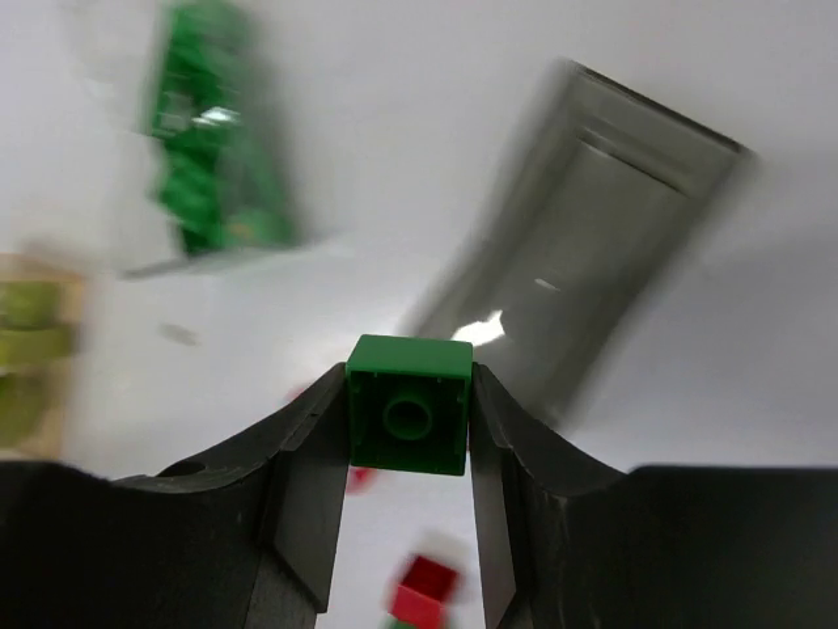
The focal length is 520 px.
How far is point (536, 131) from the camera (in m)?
0.268
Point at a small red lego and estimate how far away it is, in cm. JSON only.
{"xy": [426, 589], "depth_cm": 27.4}
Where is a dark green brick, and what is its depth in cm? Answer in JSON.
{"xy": [409, 383], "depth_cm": 13.0}
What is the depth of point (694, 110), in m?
0.246
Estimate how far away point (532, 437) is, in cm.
9.0
